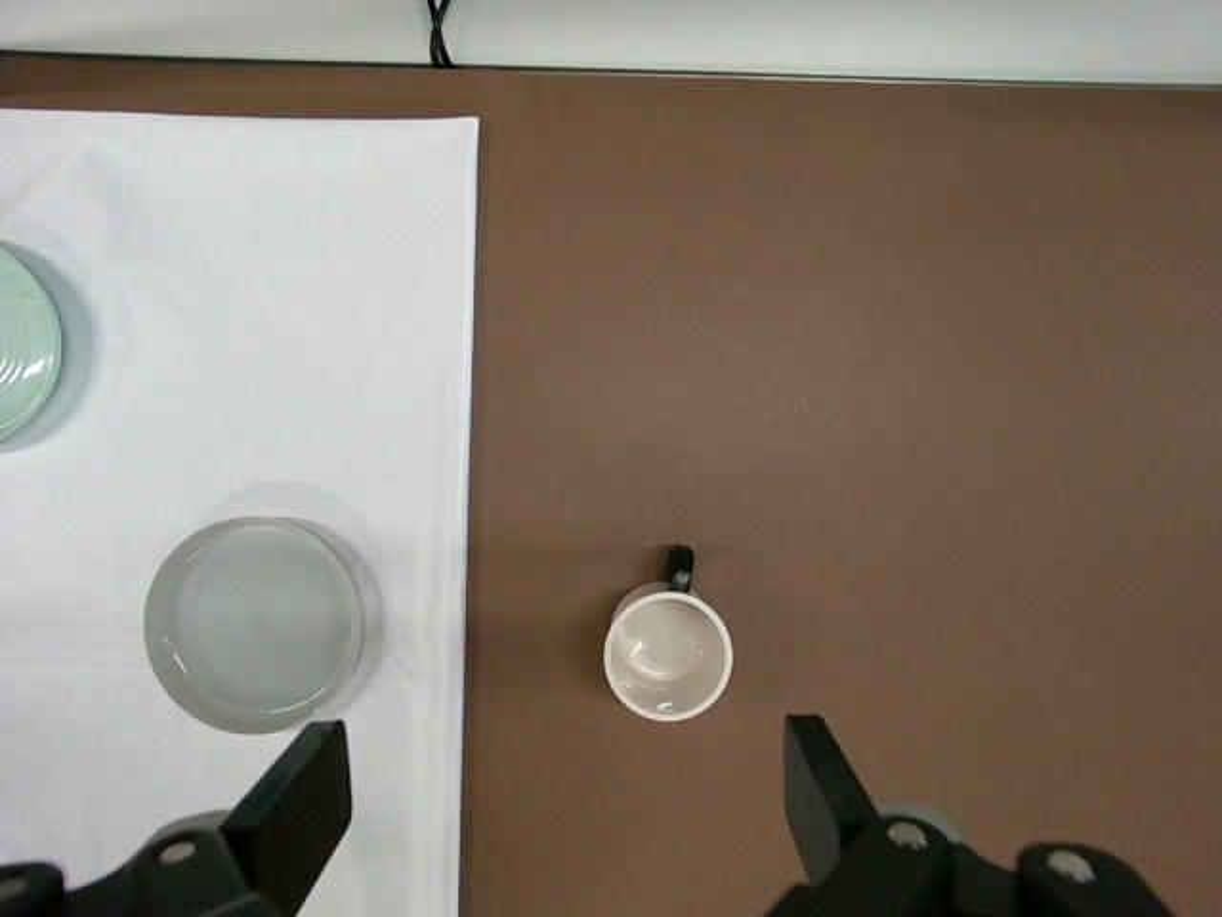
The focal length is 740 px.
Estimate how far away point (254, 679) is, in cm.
63.7
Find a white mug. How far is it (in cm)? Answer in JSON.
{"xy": [667, 652], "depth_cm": 62.8}
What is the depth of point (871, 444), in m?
0.63
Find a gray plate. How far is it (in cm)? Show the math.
Position in the image: (252, 625)
Edge pixels: (144, 625), (361, 625)
Size in pixels = 361 - 144 = 217 px
Real size ≈ 19.3 cm
Depth = focal length · real size / size in pixels = 740 · 19.3 / 217 = 65.8 cm
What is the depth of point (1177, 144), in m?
0.62
